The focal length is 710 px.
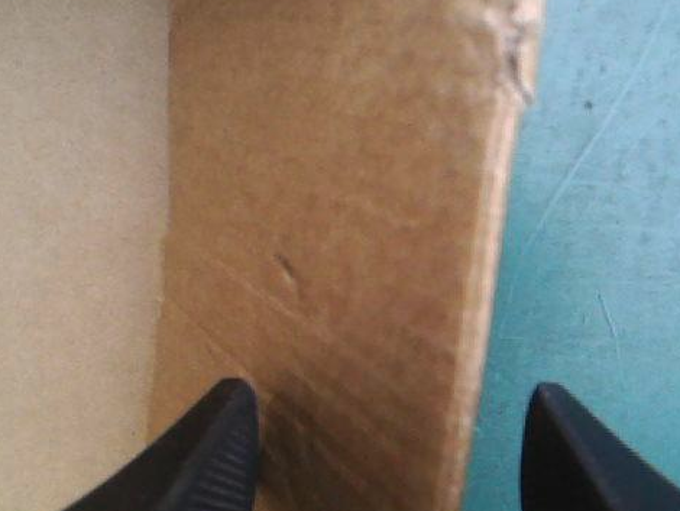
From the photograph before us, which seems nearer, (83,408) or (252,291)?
(252,291)

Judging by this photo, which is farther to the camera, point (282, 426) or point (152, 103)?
point (152, 103)

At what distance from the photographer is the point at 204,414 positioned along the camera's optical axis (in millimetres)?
104

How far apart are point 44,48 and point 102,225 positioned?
0.155ft

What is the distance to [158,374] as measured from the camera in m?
0.196

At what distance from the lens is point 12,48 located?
0.190m

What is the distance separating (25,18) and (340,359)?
0.135 m

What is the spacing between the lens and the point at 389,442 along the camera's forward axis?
0.102 m

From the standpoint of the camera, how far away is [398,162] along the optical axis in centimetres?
9.8

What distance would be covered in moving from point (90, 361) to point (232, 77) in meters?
0.102

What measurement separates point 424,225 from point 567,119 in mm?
104

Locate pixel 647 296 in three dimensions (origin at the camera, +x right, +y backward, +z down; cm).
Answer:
(8.2, -18.7, 1.1)

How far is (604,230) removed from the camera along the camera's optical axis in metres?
0.185

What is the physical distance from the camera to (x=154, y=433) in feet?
0.655

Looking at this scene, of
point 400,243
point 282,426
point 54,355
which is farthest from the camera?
point 54,355

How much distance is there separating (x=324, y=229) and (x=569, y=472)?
0.050 metres

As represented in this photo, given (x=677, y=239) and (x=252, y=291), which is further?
(x=677, y=239)

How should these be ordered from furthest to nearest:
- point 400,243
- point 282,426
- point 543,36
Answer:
point 543,36 > point 282,426 > point 400,243

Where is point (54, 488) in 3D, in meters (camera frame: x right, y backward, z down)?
(-0.081, -0.212, 0.066)

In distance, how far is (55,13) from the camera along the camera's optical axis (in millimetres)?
187

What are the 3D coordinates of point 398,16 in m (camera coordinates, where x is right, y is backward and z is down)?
(0.008, -0.095, -0.032)

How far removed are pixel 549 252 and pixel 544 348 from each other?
0.087 feet

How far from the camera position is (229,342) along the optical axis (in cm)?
14.8
